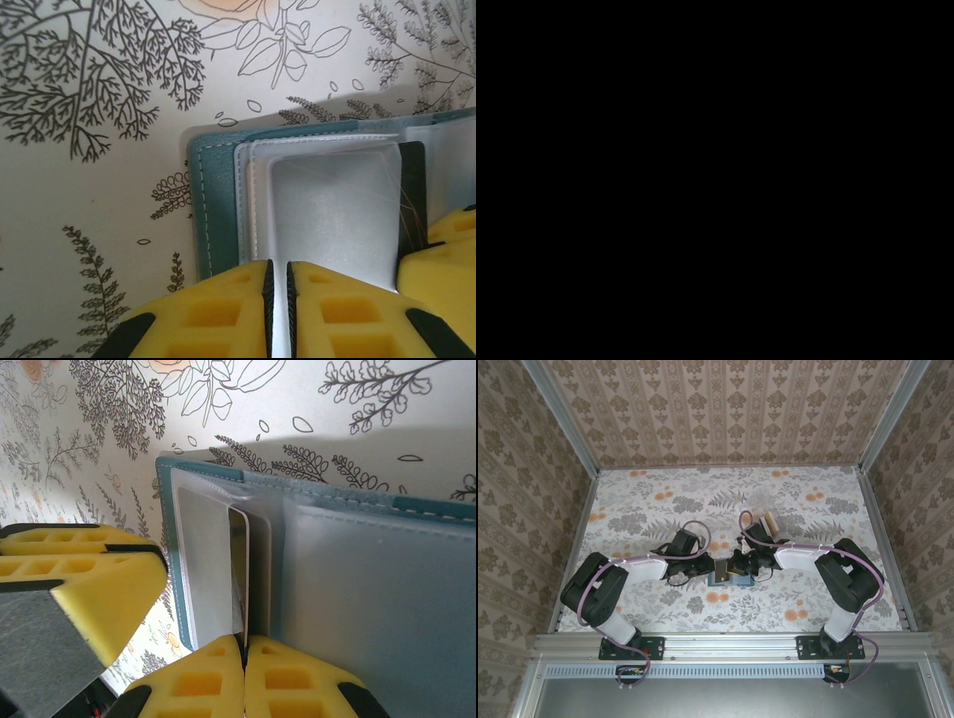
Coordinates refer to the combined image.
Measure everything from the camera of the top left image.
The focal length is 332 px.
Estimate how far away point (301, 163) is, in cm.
10.3
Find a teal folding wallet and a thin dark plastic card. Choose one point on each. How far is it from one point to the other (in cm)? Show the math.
Teal folding wallet: at (212, 205), depth ≈ 9.4 cm
Thin dark plastic card: at (411, 188), depth ≈ 11.8 cm
Offset across the image ≈ 6.7 cm
Depth offset = 11.8 - 9.4 = 2.4 cm
Total distance = √(offset across the image² + depth offset²) = √(6.7² + 2.4²) = 7.1 cm
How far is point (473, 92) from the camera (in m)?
0.186
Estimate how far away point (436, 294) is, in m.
0.105
